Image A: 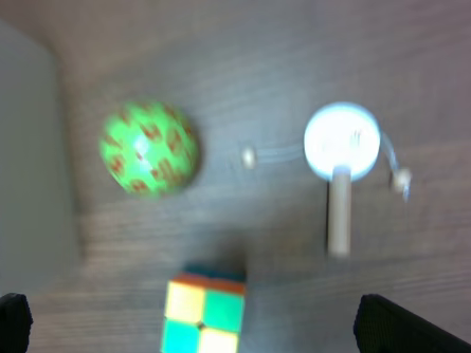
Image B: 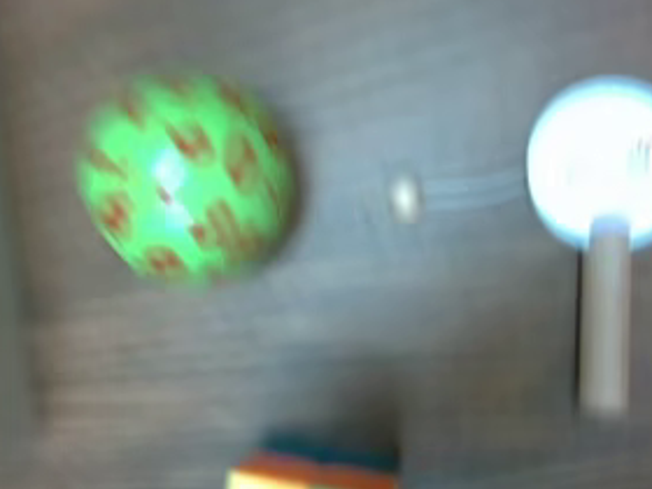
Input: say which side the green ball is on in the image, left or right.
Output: left
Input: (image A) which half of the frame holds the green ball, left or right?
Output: left
